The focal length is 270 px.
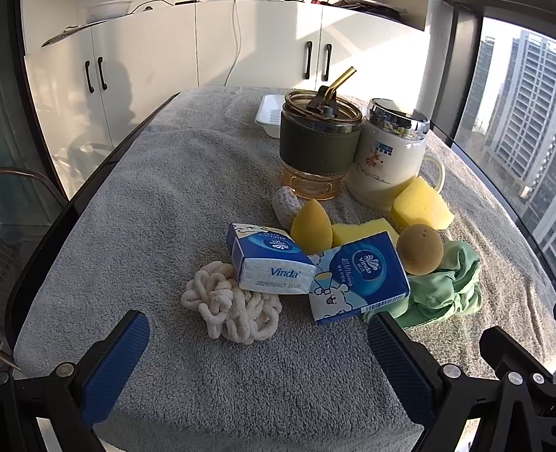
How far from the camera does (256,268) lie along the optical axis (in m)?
0.169

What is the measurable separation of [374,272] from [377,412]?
0.344 feet

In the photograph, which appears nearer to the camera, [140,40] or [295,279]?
[295,279]

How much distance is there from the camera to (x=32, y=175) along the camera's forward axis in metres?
0.552

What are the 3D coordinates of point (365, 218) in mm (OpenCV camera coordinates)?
(102, -10, 298)

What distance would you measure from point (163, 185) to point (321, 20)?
718 millimetres

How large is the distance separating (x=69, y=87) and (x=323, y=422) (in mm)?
1179

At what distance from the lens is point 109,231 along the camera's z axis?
25.1 cm

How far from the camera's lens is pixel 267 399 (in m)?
0.153

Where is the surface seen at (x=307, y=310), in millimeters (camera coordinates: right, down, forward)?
(25, 68, 206)

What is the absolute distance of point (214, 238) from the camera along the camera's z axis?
0.258m

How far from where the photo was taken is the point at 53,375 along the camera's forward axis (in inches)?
1.95

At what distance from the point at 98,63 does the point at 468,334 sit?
1140 mm

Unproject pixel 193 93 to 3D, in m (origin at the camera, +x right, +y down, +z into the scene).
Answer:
(-0.227, -0.369, 0.643)

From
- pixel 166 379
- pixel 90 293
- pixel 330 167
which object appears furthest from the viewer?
pixel 330 167

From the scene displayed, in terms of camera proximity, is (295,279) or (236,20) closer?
(295,279)

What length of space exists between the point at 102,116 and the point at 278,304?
100.8 centimetres

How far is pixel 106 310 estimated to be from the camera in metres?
0.185

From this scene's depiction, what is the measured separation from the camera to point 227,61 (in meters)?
0.715

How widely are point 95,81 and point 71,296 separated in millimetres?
899

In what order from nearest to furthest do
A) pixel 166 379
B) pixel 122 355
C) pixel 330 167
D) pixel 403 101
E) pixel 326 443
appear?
pixel 122 355 < pixel 326 443 < pixel 166 379 < pixel 330 167 < pixel 403 101

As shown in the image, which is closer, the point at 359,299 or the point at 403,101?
the point at 359,299

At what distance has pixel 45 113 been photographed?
71.4 centimetres
